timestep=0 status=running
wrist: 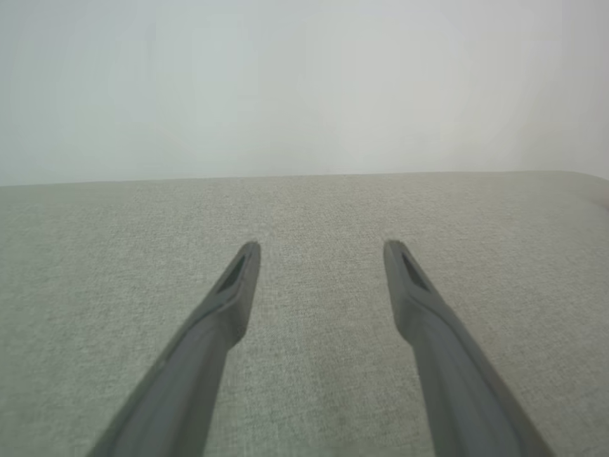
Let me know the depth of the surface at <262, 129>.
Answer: Approx. 50.1 cm.
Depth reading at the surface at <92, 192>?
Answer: Approx. 29.7 cm.
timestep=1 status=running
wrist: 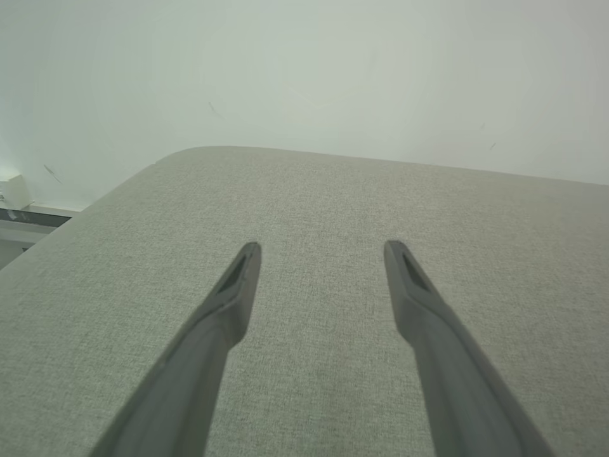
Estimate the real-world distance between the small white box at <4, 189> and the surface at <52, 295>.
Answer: Approx. 80.6 cm.
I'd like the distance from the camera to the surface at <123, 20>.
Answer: Approx. 59.4 cm.
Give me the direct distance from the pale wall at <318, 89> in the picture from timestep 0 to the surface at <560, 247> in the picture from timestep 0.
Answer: Approx. 39.0 cm.
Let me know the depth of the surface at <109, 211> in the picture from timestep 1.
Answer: Approx. 34.2 cm.
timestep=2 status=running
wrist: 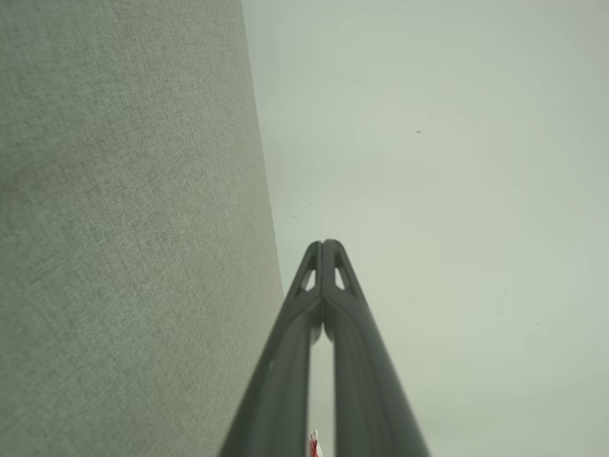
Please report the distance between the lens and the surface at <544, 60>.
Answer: Approx. 40.0 cm.
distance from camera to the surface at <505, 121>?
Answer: Approx. 43.1 cm.
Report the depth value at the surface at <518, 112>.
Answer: Approx. 42.5 cm.
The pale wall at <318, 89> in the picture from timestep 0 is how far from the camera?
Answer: Approx. 49.1 cm.
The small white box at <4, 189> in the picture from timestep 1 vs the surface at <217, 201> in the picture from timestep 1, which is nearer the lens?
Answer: The surface at <217, 201> in the picture from timestep 1.
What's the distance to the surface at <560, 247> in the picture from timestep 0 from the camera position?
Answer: Approx. 25.7 cm.
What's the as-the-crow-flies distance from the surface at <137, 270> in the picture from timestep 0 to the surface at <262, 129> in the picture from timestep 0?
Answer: Approx. 35.7 cm.
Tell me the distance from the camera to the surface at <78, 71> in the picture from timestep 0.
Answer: Approx. 40.5 cm.
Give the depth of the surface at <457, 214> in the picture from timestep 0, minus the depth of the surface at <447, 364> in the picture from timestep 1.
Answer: 23.1 cm.
